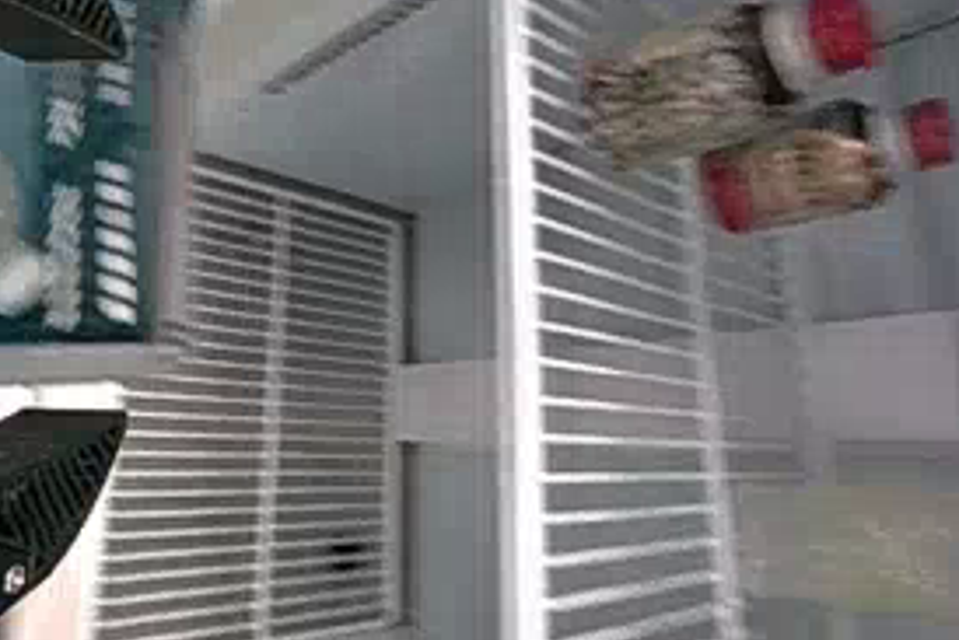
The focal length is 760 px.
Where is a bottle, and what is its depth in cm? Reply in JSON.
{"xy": [715, 75], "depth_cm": 33.9}
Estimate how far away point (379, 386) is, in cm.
89.9
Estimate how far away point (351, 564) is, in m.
0.828
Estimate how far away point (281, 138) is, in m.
0.744
